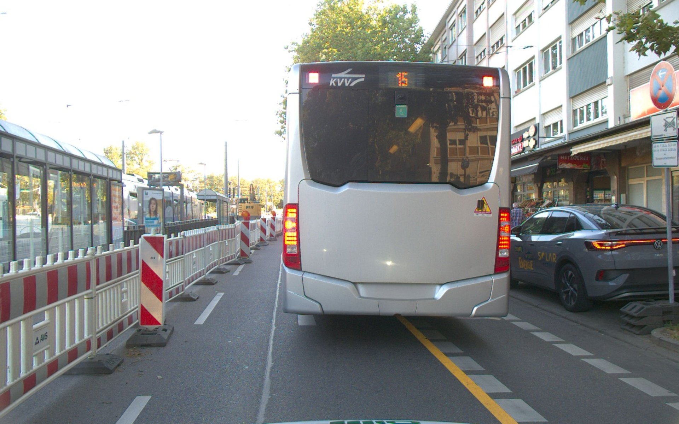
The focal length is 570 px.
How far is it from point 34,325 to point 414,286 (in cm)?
361

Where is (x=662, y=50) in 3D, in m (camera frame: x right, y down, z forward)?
(3.86, -1.83, 6.93)

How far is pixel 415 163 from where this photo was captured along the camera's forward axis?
6093 mm

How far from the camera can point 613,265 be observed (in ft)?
26.8

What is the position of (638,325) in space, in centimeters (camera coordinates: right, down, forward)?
(380, 144, 738)

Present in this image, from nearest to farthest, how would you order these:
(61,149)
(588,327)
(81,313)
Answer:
(81,313), (588,327), (61,149)

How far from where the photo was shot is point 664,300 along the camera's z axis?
7.54 metres

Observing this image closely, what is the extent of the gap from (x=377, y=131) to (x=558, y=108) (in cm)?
2092

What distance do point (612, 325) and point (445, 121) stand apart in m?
3.87

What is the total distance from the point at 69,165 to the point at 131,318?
6.89 metres

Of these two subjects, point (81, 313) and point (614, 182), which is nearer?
point (81, 313)

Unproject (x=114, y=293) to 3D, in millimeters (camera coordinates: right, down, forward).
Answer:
(-2458, 864, 6082)

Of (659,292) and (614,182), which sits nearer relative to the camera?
(659,292)

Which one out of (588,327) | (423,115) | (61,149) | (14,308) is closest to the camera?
(14,308)

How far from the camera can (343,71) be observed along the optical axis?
6161 millimetres

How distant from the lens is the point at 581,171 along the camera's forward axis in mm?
22206

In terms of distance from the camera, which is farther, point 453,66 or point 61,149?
point 61,149

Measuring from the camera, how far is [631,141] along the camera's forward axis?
17626 millimetres

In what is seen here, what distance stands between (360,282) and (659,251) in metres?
4.74

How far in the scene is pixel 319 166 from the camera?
609 centimetres

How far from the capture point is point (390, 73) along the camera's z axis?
6.12 metres

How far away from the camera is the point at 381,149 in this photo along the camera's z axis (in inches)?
240

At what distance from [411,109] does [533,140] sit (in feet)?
57.3
